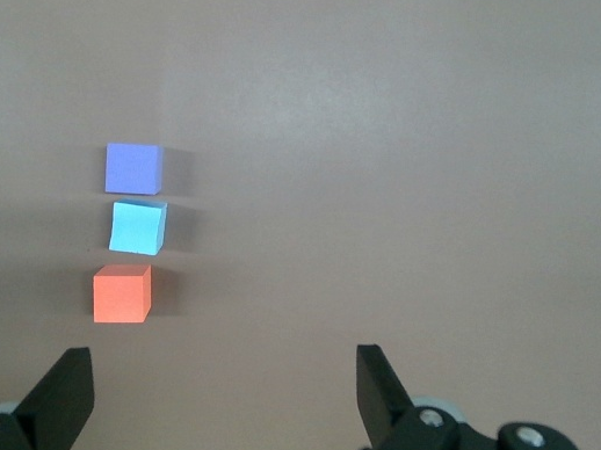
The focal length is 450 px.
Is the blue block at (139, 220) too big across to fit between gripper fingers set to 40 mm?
yes
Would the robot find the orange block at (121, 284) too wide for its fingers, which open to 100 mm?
no
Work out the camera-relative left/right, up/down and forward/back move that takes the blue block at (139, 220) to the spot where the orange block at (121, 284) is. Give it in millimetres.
25 to the left / 81 down / 6 forward
